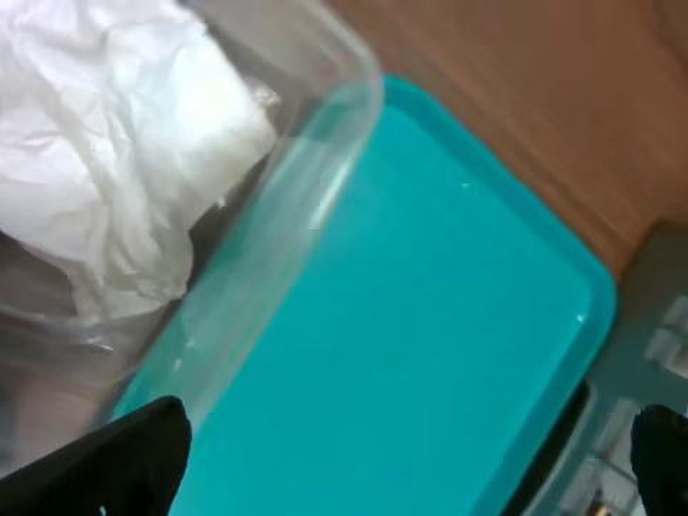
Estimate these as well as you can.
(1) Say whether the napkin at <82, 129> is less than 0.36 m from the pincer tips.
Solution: yes
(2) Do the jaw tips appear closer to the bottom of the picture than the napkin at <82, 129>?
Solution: yes
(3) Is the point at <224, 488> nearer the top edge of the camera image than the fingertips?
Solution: no
